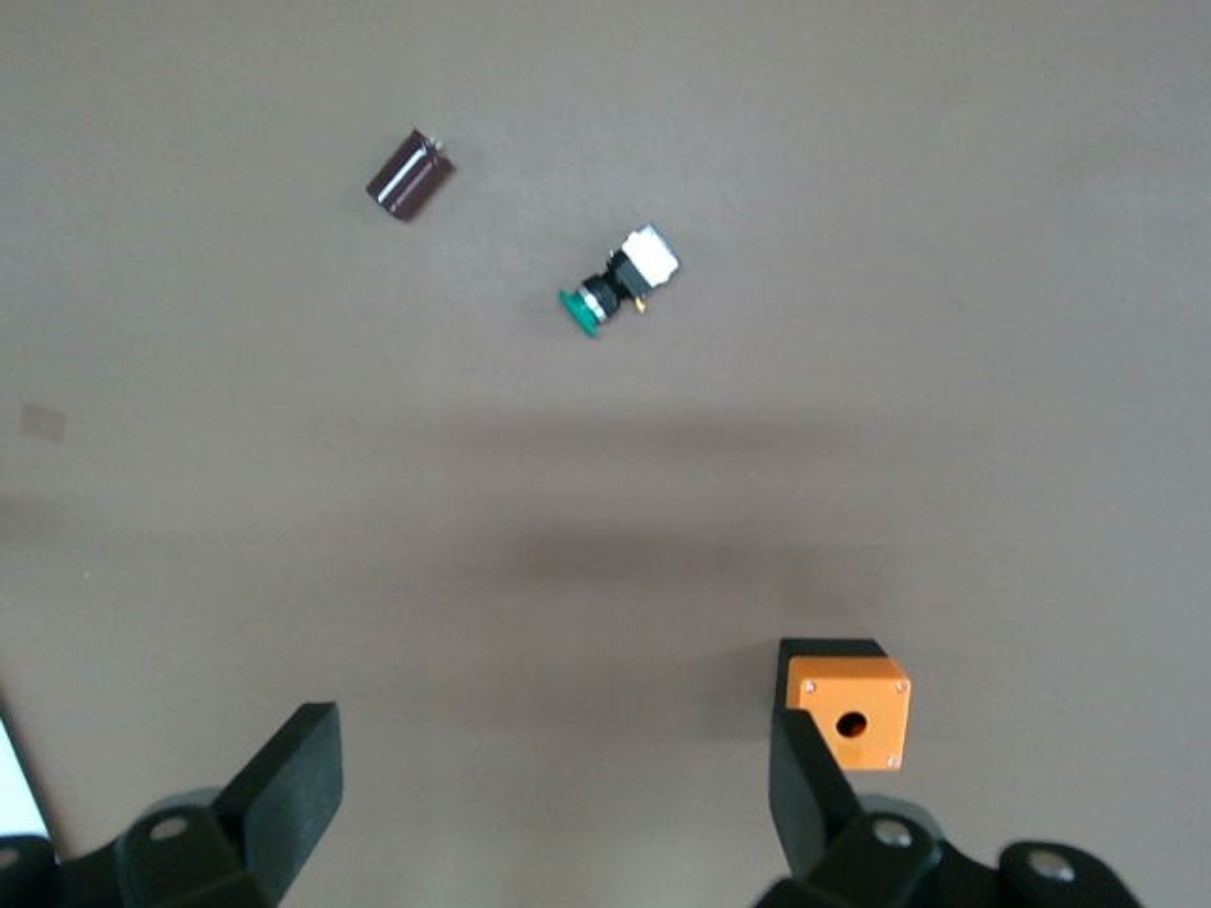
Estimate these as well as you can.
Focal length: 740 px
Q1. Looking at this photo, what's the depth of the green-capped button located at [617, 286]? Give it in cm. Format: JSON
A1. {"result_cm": 48.5}

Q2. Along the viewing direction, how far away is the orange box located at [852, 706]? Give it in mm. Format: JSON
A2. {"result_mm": 514}

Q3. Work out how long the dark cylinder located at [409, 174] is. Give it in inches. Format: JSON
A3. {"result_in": 2.1}

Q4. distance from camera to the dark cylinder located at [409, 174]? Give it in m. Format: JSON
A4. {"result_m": 0.466}

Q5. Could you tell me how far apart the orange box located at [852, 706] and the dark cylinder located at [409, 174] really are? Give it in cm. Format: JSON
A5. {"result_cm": 46.8}

